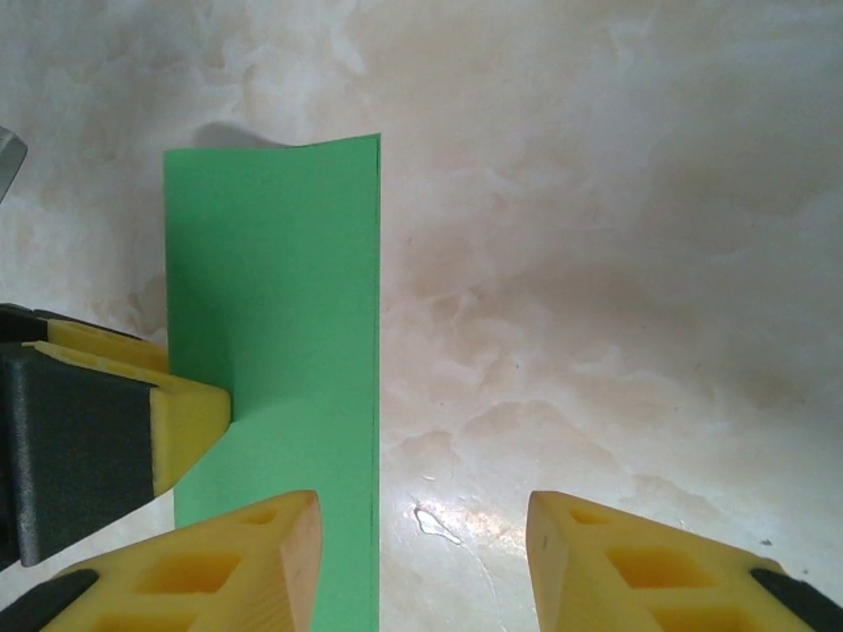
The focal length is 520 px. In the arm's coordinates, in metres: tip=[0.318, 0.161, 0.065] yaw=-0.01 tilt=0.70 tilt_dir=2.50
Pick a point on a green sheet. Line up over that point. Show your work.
Green sheet: pixel (273, 236)
Where the gripper would land: (539, 442)
Gap right in the image ≈ -0.097 m
Gap up in the image ≈ 0.060 m
Image right, in the arm's axes = (cos(yaw), sin(yaw)) = (cos(-0.01), sin(-0.01)) = (1.000, -0.010)
Image up, in the arm's axes = (-sin(yaw), cos(yaw)) = (0.010, 1.000)
Move = gap right × image right + gap up × image up = -0.097 × (1.000, -0.010) + 0.060 × (0.010, 1.000) = (-0.096, 0.061) m
Goal = tip + move = (0.318, 0.161) + (-0.096, 0.061) = (0.222, 0.222) m
Length of the move = √((-0.096)² + 0.061²) = 0.114 m
Lined up to begin with (within 0.02 m)? 0.114 ≥ 0.02, so no
